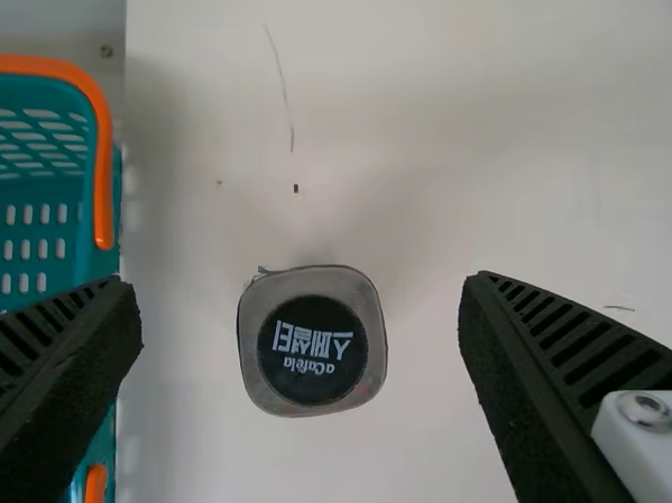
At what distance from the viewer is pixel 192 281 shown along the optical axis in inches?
12.31

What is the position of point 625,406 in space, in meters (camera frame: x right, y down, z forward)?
(0.042, 0.023, 0.064)

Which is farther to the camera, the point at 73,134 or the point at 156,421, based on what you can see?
the point at 73,134

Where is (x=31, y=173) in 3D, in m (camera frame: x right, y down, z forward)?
(-0.304, -0.079, 0.429)

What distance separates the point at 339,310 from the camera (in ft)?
0.502

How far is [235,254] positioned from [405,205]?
0.131 m

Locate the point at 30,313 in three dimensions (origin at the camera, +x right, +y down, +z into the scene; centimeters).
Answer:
(-6.5, 1.3, 9.2)

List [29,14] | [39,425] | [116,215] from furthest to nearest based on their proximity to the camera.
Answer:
[29,14] → [116,215] → [39,425]

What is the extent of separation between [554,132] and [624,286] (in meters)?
0.128

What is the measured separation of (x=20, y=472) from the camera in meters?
0.068

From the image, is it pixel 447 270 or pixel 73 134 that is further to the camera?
pixel 73 134

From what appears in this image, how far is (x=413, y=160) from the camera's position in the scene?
33.2 cm

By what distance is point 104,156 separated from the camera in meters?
0.255

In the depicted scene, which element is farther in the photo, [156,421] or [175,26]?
[175,26]

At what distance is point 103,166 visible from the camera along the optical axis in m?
0.254

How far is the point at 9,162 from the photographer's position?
406 mm

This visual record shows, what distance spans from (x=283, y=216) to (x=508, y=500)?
10.10 inches

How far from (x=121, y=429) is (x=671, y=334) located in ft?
1.327

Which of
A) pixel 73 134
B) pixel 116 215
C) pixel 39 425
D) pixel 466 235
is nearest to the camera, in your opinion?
pixel 39 425

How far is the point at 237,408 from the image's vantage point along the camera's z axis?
0.304 meters

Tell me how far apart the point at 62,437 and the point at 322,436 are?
0.815ft

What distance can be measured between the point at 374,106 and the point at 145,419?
0.281 metres

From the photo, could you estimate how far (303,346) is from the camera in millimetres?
150
